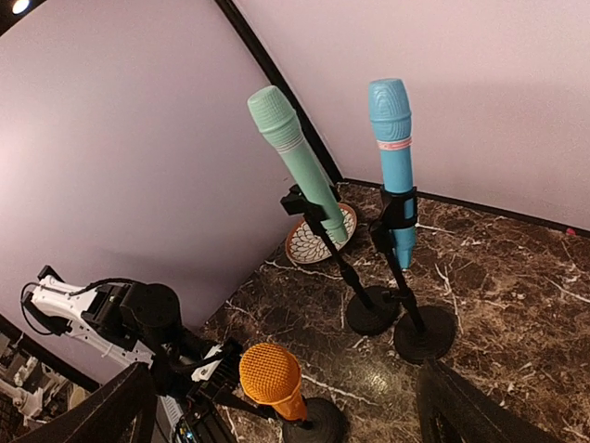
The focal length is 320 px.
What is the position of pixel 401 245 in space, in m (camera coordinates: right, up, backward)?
(0.129, -0.029, -0.372)

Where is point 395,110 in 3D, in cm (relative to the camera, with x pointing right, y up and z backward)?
(9.9, 10.7, -28.8)

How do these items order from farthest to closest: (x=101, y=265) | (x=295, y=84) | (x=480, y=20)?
1. (x=295, y=84)
2. (x=101, y=265)
3. (x=480, y=20)

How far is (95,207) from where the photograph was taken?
660 mm

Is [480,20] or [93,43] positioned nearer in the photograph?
[480,20]

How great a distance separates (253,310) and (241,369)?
0.58m

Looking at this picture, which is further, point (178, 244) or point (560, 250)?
point (178, 244)

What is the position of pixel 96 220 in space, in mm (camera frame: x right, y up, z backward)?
(-482, 3, -668)

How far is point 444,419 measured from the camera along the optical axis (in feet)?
0.26

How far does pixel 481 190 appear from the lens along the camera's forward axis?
624 mm

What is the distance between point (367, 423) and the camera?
44.4cm

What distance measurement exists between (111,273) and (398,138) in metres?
0.73

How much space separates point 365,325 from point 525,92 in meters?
0.50

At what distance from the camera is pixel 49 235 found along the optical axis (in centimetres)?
60.2

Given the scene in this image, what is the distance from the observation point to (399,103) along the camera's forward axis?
28.6 cm

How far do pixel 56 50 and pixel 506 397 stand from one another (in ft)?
3.62

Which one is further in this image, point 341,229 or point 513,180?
point 513,180

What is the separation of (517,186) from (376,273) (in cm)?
35.8

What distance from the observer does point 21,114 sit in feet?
1.66

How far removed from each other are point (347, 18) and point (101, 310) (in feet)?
2.18

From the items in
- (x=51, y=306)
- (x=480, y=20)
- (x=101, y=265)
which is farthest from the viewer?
(x=101, y=265)

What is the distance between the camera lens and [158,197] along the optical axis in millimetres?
752

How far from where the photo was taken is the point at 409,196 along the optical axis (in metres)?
0.33
